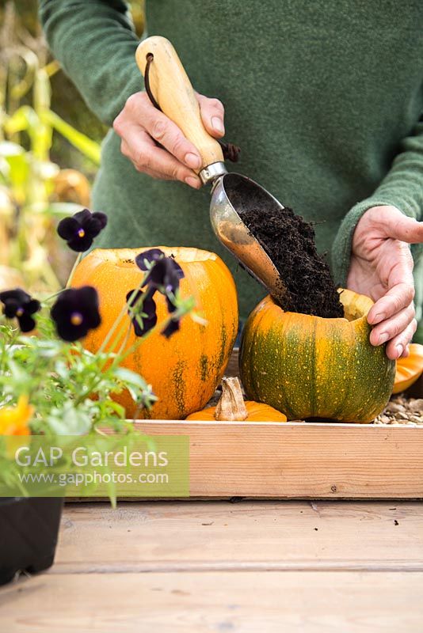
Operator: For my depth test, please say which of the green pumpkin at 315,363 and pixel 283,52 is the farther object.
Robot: pixel 283,52
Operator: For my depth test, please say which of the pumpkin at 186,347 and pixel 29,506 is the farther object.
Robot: pumpkin at 186,347
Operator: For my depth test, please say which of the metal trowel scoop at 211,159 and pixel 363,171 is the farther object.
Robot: pixel 363,171
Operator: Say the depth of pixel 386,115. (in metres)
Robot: 1.348
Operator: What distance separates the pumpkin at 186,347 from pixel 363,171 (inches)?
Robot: 16.4
